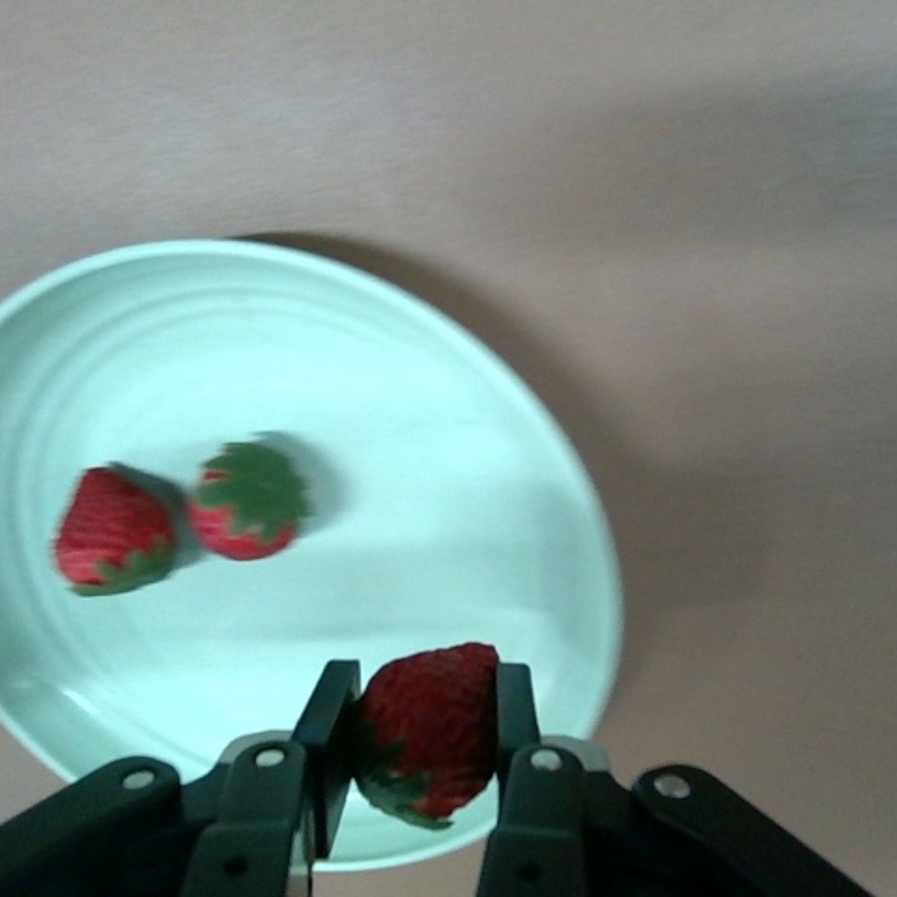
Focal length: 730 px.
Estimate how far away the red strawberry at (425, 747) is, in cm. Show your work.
Real size: about 3.2 cm
Edge pixels: (424, 826), (427, 653)
Apparent size = sqrt((427 - 424)^2 + (826 - 653)^2) = 173 px
Distance = focal length * real size / apparent size = 730 * 3.2 / 173 = 13.5 cm
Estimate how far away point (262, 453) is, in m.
0.198
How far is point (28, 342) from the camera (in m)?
0.185
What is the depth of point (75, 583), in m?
0.192
